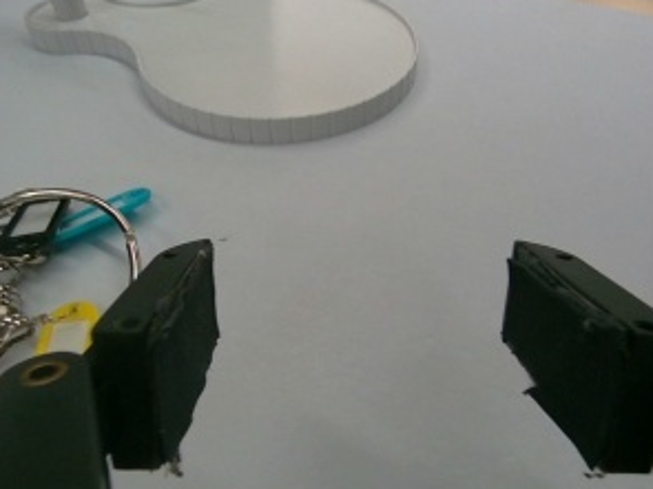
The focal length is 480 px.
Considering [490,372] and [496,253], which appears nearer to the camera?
[490,372]

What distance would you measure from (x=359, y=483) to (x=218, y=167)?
157 mm

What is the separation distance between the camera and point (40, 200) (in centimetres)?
20.3

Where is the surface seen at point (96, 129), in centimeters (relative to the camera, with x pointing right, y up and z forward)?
(-12.3, 6.1, 25.4)

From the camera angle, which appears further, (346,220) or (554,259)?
(346,220)

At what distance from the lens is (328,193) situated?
0.737ft

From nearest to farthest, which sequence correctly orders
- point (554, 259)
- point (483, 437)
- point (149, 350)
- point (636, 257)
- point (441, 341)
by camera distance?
point (149, 350), point (554, 259), point (483, 437), point (441, 341), point (636, 257)

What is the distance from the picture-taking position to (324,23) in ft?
1.019

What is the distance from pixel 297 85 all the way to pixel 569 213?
0.151 metres

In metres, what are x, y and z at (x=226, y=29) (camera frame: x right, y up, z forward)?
(-0.063, 0.136, 0.303)

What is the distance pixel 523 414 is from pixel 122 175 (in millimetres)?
200

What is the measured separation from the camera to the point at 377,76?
26.7 cm

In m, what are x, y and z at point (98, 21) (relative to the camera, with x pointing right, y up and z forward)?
(-0.148, 0.145, 0.309)

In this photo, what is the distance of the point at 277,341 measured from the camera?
17.5 centimetres

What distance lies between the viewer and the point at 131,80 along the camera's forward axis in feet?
0.937

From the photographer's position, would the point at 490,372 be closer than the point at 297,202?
Yes

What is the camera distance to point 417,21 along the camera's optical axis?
0.336 m

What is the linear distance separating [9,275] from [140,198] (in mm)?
58

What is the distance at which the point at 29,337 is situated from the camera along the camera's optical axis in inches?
6.78

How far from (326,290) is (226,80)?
0.460 ft

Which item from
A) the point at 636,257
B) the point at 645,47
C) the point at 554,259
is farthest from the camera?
the point at 645,47

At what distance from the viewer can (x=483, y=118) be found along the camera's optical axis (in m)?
0.264

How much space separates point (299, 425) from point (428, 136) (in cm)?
16.3
